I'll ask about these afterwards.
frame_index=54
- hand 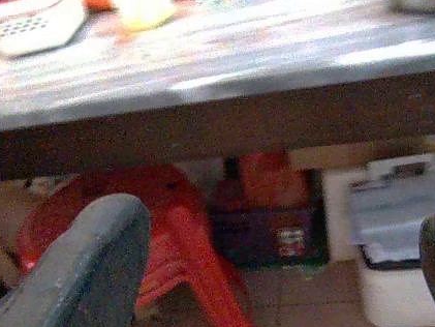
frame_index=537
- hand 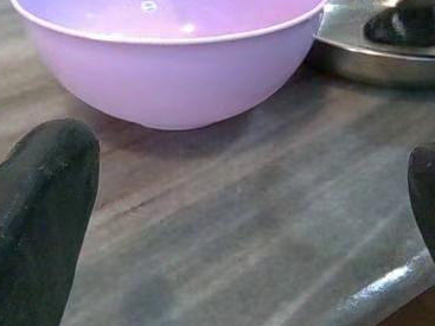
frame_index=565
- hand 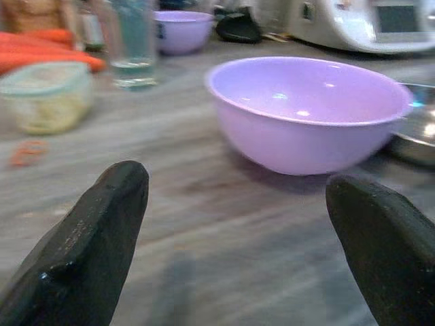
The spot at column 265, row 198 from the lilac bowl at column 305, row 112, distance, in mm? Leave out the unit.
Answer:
106
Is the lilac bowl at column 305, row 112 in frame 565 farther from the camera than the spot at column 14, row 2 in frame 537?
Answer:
Yes
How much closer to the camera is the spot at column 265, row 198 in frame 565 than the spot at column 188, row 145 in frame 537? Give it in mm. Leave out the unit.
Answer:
31
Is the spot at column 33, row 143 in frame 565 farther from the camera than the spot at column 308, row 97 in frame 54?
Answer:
No
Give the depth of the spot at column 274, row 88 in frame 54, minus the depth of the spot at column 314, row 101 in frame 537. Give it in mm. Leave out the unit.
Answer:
117
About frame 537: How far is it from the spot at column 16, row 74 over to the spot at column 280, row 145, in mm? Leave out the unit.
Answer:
160
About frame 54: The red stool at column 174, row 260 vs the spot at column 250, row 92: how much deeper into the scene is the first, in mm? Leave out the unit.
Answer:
314
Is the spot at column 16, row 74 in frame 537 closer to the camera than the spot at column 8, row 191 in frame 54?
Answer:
Yes
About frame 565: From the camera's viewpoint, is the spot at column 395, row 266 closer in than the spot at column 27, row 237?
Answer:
Yes
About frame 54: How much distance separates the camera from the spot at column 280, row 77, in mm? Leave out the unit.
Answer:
364
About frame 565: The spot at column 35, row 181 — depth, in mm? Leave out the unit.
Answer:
201
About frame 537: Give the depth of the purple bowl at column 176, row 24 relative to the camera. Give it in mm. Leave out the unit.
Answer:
269
